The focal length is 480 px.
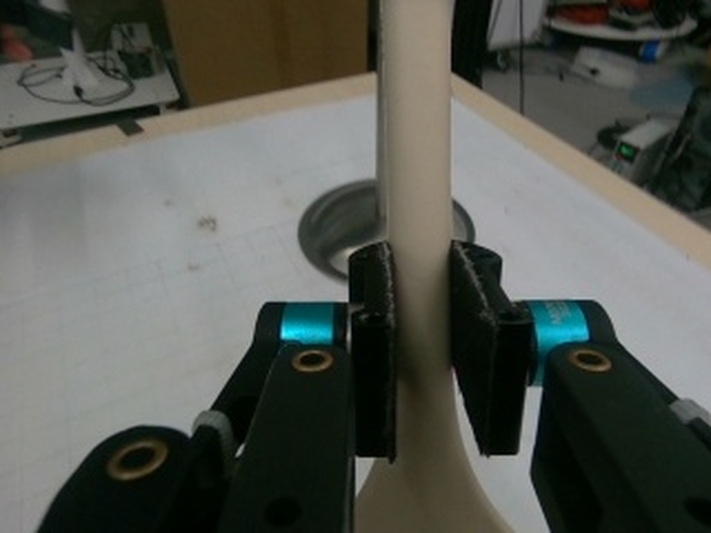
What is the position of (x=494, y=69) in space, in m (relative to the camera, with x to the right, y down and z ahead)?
(0.693, -0.981, 2.378)

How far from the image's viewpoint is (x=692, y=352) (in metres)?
0.31

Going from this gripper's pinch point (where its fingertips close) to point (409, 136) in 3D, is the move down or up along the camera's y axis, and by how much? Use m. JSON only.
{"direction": "up", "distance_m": 0.030}

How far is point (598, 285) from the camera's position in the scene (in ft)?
1.17

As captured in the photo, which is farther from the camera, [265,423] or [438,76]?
[438,76]

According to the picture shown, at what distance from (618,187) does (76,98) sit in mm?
2043

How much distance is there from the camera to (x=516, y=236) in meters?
0.40

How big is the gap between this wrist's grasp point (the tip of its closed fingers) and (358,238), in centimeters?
28.4

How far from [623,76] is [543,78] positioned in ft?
1.20

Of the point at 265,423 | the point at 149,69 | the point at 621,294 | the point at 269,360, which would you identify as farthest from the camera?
the point at 149,69

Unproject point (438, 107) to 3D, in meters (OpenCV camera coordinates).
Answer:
(0.015, -0.029, 0.086)

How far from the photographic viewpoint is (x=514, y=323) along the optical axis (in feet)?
0.23

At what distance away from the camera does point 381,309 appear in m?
0.08

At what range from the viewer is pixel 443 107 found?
87 millimetres

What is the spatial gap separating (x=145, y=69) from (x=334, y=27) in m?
0.85

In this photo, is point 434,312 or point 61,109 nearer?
point 434,312

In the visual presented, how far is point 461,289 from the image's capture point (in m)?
0.09

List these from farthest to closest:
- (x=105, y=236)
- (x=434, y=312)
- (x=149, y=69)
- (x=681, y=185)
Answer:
(x=149, y=69), (x=681, y=185), (x=105, y=236), (x=434, y=312)

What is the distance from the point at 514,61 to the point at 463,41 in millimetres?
1251

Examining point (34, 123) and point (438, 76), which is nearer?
point (438, 76)

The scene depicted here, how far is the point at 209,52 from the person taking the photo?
1.77 meters

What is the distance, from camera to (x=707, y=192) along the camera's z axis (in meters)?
1.43

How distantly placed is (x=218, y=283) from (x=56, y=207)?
197mm

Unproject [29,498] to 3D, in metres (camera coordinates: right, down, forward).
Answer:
(-0.168, 0.120, 0.253)

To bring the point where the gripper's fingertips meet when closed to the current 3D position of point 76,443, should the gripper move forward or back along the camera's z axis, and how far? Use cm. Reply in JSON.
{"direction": "forward", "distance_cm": 16.3}

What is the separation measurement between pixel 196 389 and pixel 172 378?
0.02 meters

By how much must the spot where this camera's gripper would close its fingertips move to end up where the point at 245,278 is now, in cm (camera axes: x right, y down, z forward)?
(-9.5, 0.3, 25.7)
